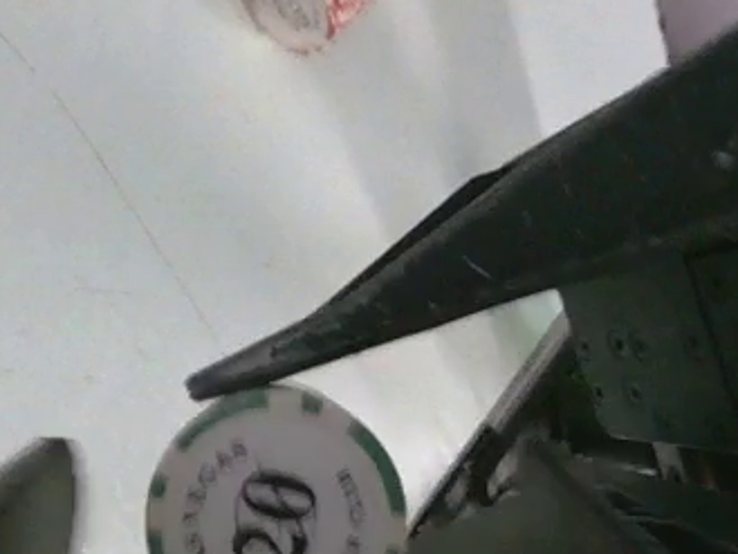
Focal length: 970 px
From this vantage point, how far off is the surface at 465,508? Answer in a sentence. The distance from the camera to the surface at 465,508 is 53.4 cm.
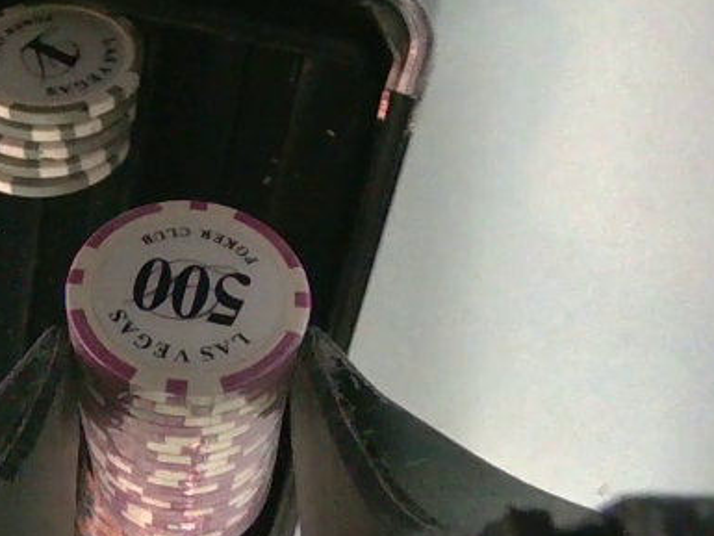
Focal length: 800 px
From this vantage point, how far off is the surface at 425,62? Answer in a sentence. The distance from the camera to the surface at 425,62 is 15.0 cm.
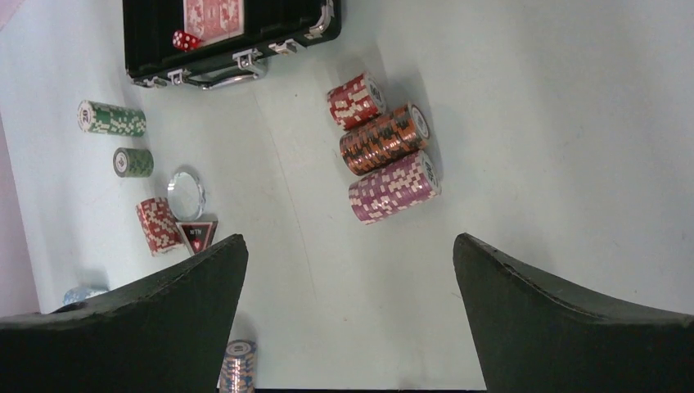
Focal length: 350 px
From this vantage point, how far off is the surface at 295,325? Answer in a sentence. The distance from the camera to the surface at 295,325 is 38.5 cm.
